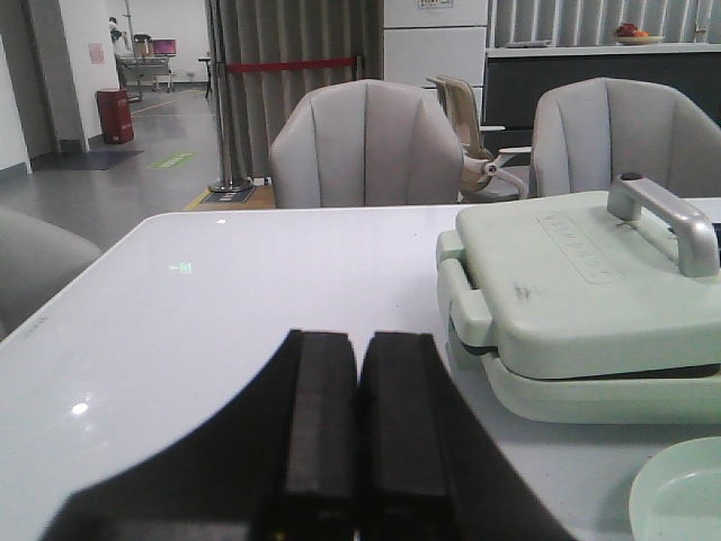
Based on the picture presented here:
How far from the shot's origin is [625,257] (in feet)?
1.364

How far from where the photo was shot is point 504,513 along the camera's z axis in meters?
0.066

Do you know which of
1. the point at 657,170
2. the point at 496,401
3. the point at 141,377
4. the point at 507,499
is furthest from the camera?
the point at 657,170

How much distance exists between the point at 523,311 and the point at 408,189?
0.877 metres

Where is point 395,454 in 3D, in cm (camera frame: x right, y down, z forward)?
(0.5, 2.8, 7.5)

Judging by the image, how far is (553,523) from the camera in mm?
66

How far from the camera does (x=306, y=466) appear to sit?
0.243ft

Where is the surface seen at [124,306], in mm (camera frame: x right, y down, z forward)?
(-255, 63, 603)

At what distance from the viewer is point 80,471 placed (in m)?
0.375

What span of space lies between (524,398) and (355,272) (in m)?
0.338

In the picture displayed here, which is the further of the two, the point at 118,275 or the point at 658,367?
the point at 118,275

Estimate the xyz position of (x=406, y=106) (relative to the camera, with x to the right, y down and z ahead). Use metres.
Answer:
(0.096, -0.302, 1.192)

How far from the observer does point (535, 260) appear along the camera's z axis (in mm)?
430

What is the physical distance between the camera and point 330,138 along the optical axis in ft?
3.954

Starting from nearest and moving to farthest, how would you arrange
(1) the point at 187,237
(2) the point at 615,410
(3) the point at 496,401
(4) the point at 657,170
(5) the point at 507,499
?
(5) the point at 507,499 → (2) the point at 615,410 → (3) the point at 496,401 → (1) the point at 187,237 → (4) the point at 657,170

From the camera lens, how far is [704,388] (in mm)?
356

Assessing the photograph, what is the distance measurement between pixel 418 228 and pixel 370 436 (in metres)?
0.750

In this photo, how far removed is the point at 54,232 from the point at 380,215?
0.455 meters

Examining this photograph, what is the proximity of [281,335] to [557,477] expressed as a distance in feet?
0.913

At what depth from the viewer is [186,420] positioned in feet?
1.380

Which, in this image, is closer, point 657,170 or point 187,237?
point 187,237

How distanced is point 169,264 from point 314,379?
2.162ft

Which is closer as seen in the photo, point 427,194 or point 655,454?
point 655,454
